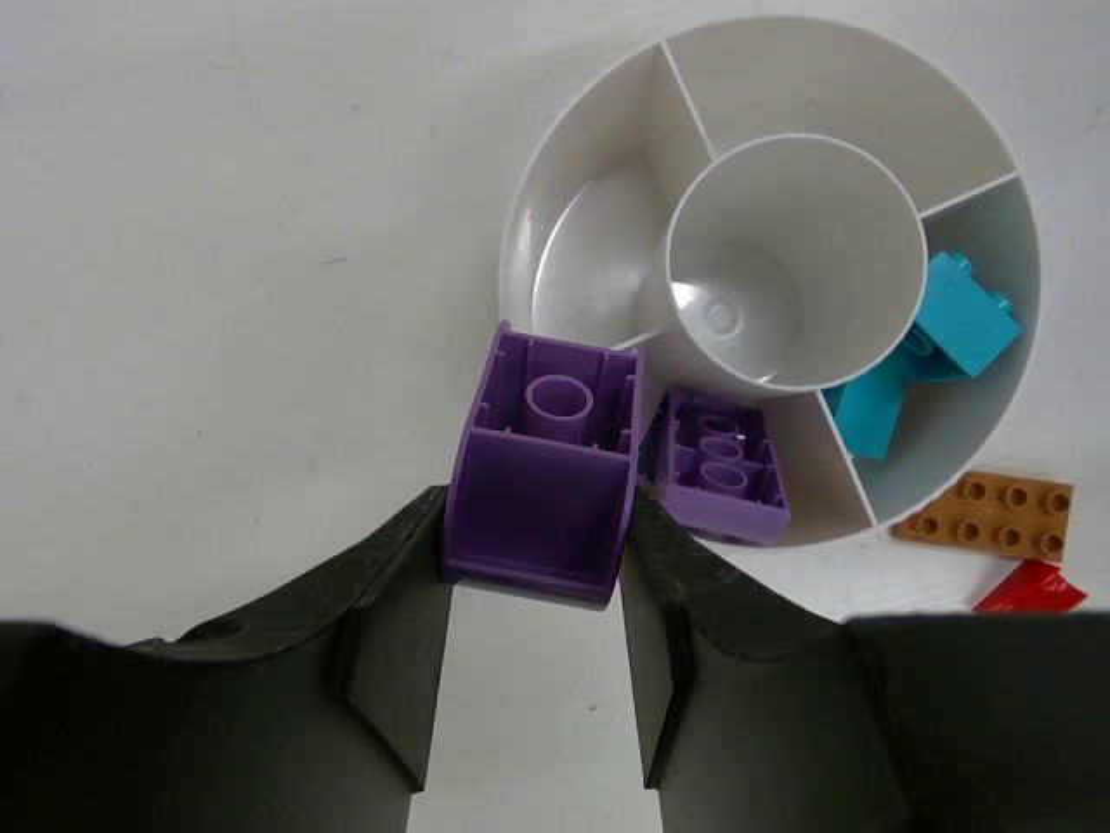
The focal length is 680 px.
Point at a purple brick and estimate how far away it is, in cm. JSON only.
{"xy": [545, 452], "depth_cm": 12.3}
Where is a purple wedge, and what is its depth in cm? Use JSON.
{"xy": [541, 504], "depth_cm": 12.6}
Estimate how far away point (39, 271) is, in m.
0.29
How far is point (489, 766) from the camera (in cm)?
28.5
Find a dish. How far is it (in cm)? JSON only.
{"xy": [833, 78], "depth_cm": 19.5}
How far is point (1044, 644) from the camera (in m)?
0.03
